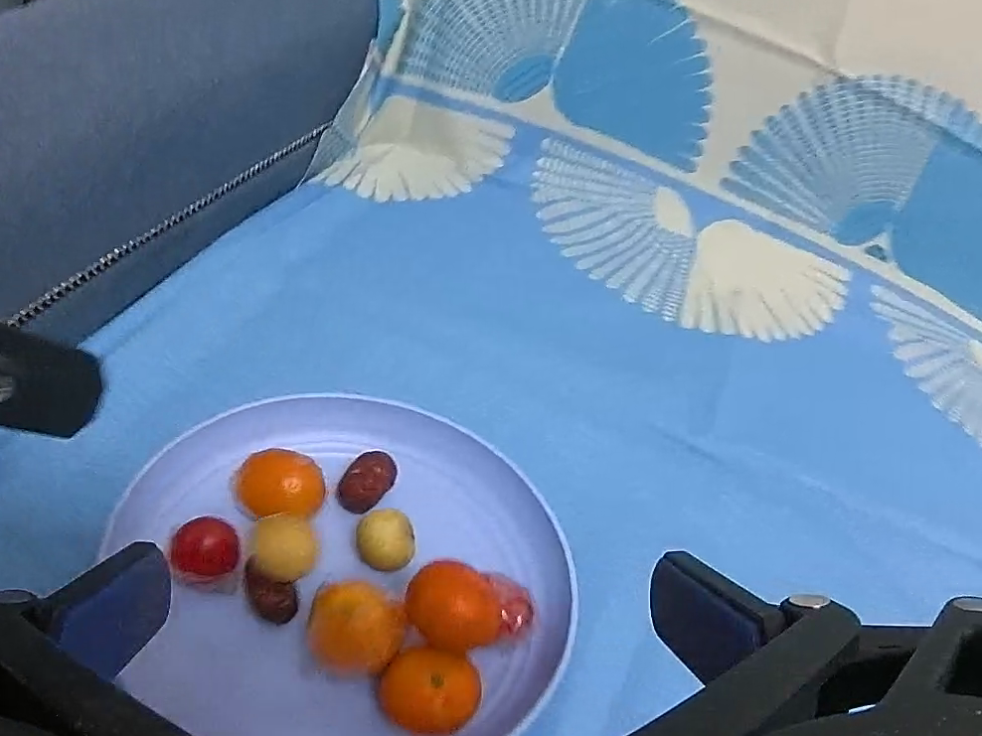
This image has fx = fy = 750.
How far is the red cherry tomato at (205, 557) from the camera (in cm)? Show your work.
Physical size ≈ 2.7 cm
Edge pixels: (205, 516), (205, 581)
Size in the image = 581 - 516 = 65 px
Distance = focal length × physical size / size in the image = 750 × 2.7 / 65 = 31.2 cm
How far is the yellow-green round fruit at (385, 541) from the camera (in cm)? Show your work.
Physical size ≈ 2.7 cm
Edge pixels: (385, 509), (385, 571)
Size in the image = 571 - 509 = 62 px
Distance = focal length × physical size / size in the image = 750 × 2.7 / 62 = 32.7 cm
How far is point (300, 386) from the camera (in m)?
0.40
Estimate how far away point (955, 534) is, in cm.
35.5
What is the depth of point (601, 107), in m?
0.56
